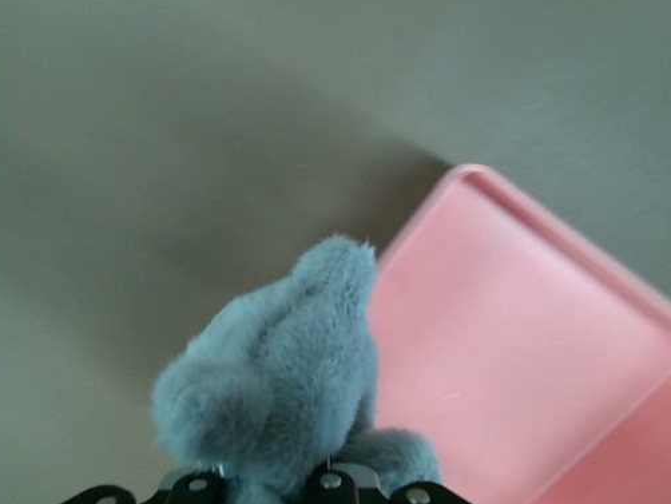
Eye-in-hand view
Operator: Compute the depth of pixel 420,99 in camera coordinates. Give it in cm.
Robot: about 38.3cm
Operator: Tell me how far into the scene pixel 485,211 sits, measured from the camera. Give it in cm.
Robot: about 39.1cm
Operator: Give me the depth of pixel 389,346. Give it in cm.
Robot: about 42.5cm
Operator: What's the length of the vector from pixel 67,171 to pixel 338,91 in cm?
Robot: about 24.9cm
